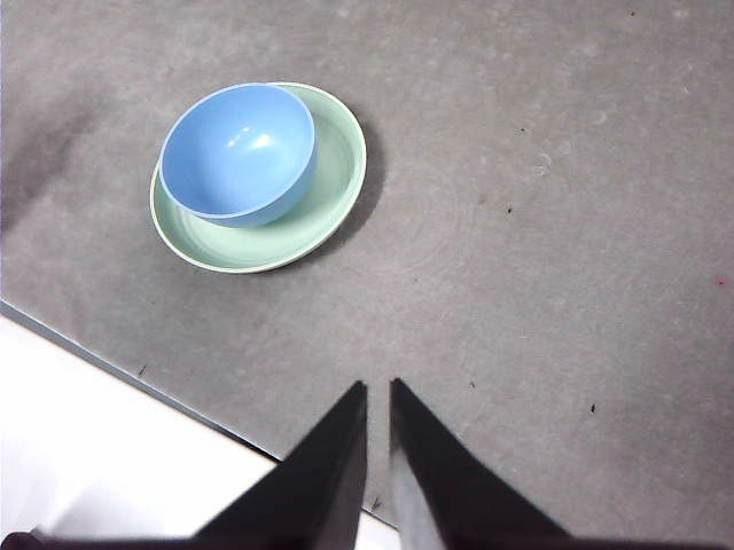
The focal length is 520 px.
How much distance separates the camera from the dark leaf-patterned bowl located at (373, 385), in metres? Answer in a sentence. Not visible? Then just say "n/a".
n/a
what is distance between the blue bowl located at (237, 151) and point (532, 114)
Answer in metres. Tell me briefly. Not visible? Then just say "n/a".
0.269 m
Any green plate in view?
yes
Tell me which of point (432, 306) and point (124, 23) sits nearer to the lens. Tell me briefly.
Closer: point (432, 306)
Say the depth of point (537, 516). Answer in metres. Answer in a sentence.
Its depth is about 0.071 m.
